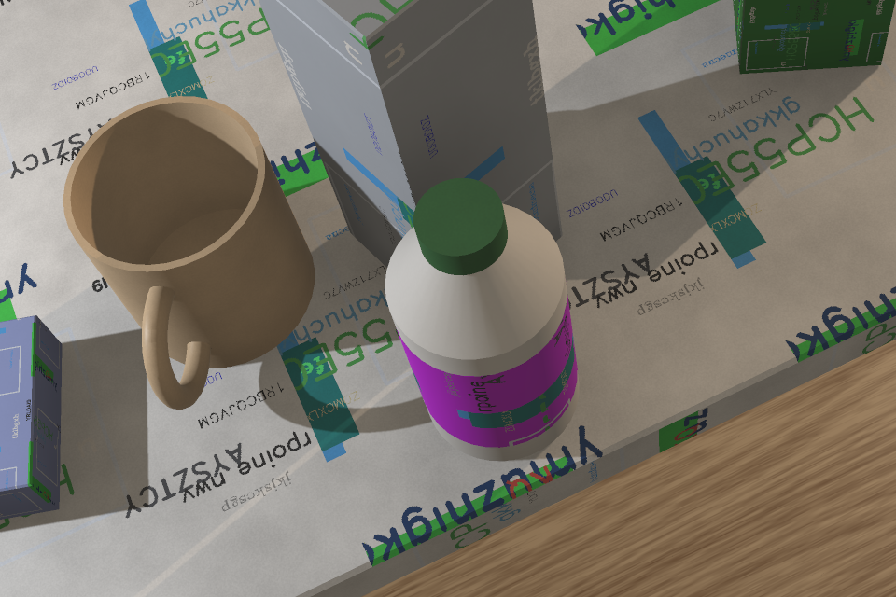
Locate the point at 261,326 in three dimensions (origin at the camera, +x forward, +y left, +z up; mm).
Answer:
(571, 78, -12)

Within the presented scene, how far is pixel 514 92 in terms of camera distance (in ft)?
1.605

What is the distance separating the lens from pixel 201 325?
0.553m

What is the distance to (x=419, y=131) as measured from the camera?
462mm

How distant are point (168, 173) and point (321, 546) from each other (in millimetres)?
175

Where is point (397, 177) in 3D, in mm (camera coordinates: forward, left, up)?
(486, 18, 43)

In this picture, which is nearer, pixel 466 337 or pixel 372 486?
pixel 466 337

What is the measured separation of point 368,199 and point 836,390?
3.511 feet

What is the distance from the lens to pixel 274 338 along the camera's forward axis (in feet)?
1.916

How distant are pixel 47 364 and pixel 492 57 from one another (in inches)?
9.73

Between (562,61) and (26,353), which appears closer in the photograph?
(26,353)

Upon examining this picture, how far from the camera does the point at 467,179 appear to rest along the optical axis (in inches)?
17.76

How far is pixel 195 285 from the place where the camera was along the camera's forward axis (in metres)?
0.527

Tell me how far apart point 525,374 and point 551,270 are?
0.133 ft

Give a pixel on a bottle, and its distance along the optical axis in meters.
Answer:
[484,322], 0.460 meters

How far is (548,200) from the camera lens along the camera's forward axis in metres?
0.563

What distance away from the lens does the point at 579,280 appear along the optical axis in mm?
584

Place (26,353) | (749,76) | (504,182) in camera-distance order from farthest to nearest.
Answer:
(749,76), (26,353), (504,182)
